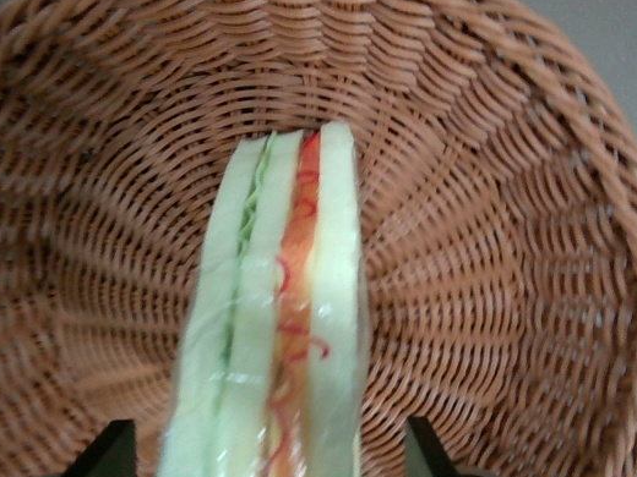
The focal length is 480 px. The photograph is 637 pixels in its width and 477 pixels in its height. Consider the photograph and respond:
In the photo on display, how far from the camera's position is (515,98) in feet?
0.523

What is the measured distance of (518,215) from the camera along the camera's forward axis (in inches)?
7.72

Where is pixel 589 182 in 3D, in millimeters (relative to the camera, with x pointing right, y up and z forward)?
(92, 19, 157)

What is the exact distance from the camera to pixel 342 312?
0.452 feet

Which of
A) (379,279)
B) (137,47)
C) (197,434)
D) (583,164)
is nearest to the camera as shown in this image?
(197,434)

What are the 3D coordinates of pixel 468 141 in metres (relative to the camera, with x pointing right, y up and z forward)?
(0.061, 0.040, 0.191)

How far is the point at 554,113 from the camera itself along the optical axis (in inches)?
5.98

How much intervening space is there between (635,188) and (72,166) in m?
0.218

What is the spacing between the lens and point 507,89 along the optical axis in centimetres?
15.9

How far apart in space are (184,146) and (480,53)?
0.403 ft

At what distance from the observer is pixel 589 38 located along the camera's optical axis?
0.646 ft

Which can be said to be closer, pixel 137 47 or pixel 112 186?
pixel 137 47

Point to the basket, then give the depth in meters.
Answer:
[518, 244], 0.201 meters

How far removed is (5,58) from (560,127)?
185mm

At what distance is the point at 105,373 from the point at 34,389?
3.1 centimetres

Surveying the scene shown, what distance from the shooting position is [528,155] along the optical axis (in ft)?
0.569

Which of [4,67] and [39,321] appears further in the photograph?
[39,321]

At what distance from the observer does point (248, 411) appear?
4.83 inches
